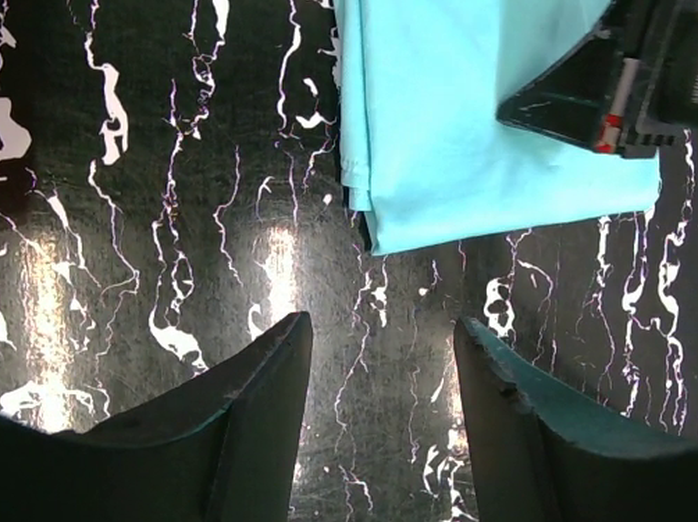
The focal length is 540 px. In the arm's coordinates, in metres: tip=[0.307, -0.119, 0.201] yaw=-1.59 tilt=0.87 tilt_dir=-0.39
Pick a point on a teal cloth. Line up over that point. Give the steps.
Teal cloth: at (453, 11)
Spot straight below the gripper: (261, 270)
Gap right in the image ~ 0.114 m
Gap up in the image ~ 0.160 m
Image right, in the arm's axes = (cos(yaw), sin(yaw)) = (cos(-1.59), sin(-1.59)) = (-0.019, -1.000)
Image up, in the arm's axes = (-sin(yaw), cos(yaw)) = (1.000, -0.019)
Move = gap right * image right + gap up * image up = 0.114 * (-0.019, -1.000) + 0.160 * (1.000, -0.019) = (0.158, -0.117) m
Target = tip + move = (0.307, -0.119) + (0.158, -0.117) = (0.465, -0.236) m
Distance to move = sqrt(0.158**2 + (-0.117)**2) = 0.197 m
Lined up already (within 0.02 m)? 0.197 >= 0.02, so no
